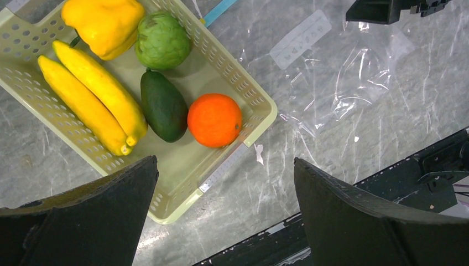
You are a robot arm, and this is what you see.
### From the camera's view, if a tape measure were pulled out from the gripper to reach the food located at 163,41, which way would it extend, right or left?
left

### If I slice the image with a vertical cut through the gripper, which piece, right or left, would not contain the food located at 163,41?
right

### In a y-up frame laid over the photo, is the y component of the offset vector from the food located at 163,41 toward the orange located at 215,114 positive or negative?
negative

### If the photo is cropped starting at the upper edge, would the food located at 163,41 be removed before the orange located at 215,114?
yes

